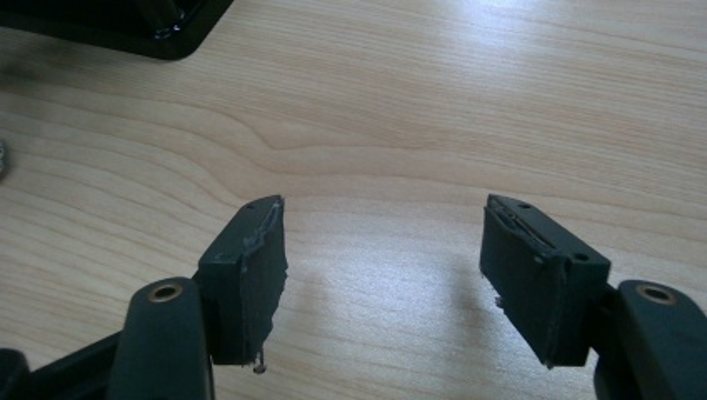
**For this image, determine the depth of the surface at (667, 259).**
122mm

**How far off is the surface at (250, 357) from whoever took this picture?**
69mm

**Is the surface at (564, 252) located more distant from the camera compared to the surface at (47, 340)?**
No

**Report the depth value at the surface at (219, 360).**
68mm

**Would the surface at (240, 360) be more than 100mm from the camera in this shot?**
No

**What depth does the camera see the surface at (672, 135) at?**
144mm

